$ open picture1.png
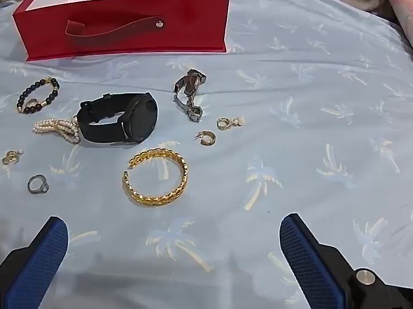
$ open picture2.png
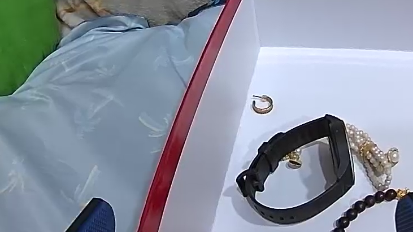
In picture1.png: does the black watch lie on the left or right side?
left
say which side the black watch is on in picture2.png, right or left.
right
